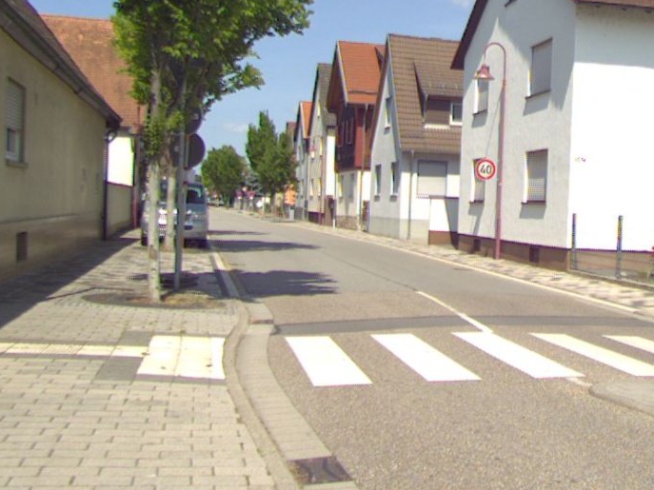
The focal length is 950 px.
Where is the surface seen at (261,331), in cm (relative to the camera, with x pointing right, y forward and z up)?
(-73, 1131, -97)

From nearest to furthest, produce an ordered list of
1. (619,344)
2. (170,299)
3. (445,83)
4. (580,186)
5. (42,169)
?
(619,344), (170,299), (42,169), (580,186), (445,83)

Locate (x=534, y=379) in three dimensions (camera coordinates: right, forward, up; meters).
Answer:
(1.83, 8.14, -1.13)

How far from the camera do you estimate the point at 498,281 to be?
19477mm

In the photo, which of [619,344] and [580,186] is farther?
[580,186]

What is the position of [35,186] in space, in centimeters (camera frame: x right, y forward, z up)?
(-523, 1827, 105)

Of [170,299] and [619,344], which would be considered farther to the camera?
[170,299]

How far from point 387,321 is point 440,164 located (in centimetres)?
2939

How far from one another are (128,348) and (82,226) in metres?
16.6

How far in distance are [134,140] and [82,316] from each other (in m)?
30.9

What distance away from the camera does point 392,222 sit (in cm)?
4251

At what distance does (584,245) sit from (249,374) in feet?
48.4

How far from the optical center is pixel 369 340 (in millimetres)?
10602

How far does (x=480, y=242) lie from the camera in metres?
29.7

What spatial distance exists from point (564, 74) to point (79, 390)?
57.3 feet

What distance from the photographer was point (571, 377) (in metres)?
8.17

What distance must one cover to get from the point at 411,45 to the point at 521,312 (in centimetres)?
3197

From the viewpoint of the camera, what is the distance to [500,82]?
27.4 m

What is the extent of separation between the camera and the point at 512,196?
1025 inches

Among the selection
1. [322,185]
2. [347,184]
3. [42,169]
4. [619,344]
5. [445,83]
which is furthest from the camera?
[322,185]

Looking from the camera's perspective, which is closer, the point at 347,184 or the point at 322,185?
the point at 347,184

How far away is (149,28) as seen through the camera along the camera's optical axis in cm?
1379

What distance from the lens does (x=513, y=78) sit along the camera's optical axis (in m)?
26.2
